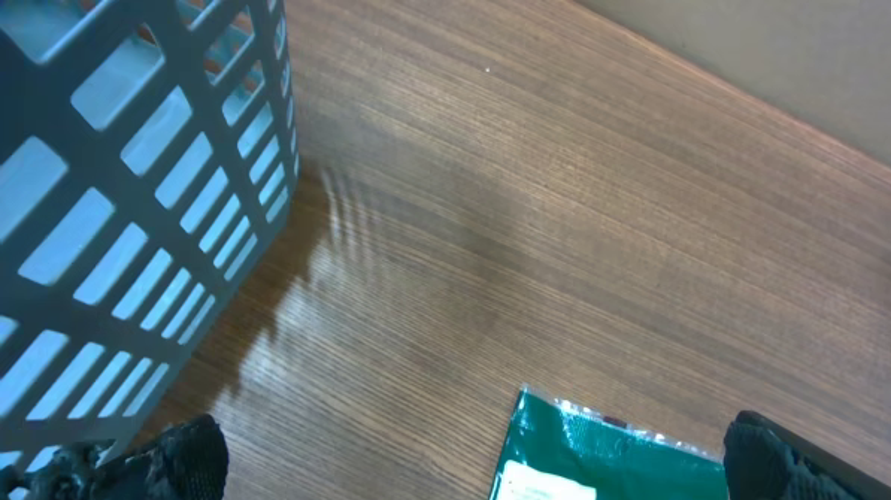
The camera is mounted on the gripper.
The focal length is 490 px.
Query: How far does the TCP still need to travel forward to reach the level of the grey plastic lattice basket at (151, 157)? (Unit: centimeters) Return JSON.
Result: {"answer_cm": 7.5}
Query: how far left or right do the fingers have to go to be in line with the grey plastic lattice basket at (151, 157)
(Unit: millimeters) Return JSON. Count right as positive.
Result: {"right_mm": -99}
